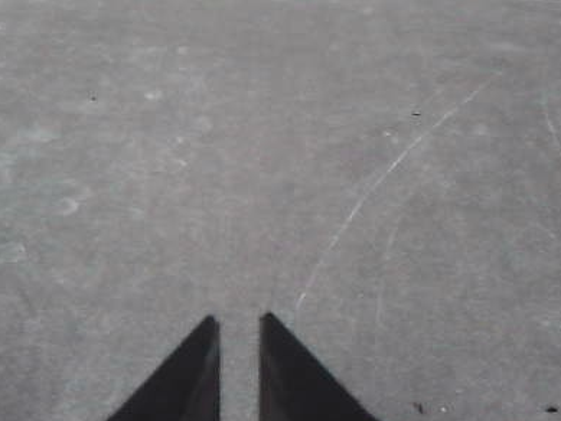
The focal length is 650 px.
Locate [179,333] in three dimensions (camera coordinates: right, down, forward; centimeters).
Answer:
(-4.3, 5.3, 28.0)

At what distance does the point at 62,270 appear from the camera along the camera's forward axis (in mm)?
302

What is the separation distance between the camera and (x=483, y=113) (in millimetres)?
482

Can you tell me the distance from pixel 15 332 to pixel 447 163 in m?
0.275

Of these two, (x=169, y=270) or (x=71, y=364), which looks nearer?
(x=71, y=364)

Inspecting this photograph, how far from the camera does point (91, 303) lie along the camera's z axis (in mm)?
288

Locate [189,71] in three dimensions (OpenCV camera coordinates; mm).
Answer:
(-70, -107, 493)

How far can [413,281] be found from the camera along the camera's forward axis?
32.4 centimetres

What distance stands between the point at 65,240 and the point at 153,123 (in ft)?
0.421

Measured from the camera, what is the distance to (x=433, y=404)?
0.266 metres

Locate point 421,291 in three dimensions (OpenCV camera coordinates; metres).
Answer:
(0.067, 0.039, 0.319)

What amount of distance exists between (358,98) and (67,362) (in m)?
0.301

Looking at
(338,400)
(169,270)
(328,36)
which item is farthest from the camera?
(328,36)

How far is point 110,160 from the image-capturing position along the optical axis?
0.382 metres

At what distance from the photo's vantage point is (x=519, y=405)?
271 millimetres

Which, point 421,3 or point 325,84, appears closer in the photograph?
point 325,84

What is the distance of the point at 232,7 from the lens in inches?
24.31

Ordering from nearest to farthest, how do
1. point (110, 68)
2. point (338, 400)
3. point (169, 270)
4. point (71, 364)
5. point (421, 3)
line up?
point (338, 400)
point (71, 364)
point (169, 270)
point (110, 68)
point (421, 3)

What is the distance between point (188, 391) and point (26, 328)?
0.671ft

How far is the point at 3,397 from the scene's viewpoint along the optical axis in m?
0.244

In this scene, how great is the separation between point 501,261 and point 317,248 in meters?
0.094

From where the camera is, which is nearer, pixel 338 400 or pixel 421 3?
pixel 338 400

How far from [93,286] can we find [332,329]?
0.363 feet
